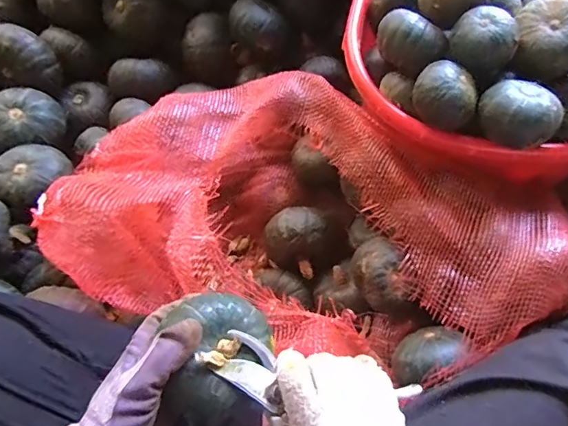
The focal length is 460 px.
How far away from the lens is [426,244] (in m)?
0.566

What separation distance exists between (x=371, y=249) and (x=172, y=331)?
322 mm

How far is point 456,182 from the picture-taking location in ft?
1.945

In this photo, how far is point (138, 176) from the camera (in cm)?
65.6

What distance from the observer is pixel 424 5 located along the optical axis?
1.918ft

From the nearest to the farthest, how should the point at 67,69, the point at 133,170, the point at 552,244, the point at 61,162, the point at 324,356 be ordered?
1. the point at 324,356
2. the point at 552,244
3. the point at 133,170
4. the point at 61,162
5. the point at 67,69

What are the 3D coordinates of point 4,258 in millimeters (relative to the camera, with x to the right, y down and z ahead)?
(-381, 65, 691)

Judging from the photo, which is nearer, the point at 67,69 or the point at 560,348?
the point at 560,348

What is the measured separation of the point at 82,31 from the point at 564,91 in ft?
2.590

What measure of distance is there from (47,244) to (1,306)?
0.157m

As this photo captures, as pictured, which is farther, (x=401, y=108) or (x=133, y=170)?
(x=133, y=170)

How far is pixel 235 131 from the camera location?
717mm

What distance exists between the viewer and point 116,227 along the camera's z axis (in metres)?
0.579

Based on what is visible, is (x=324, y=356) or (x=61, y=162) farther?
(x=61, y=162)

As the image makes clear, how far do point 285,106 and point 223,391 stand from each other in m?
0.468

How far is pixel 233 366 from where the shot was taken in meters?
0.370

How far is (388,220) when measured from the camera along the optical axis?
0.594 m

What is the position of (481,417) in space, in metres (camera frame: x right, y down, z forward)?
(0.213, 0.220, 0.462)

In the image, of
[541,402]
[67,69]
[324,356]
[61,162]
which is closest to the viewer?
[324,356]

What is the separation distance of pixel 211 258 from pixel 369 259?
206 mm

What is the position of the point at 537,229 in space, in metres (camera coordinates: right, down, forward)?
(0.324, 0.021, 0.551)

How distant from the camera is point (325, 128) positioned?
0.686 m

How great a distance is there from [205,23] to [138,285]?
1.512 feet
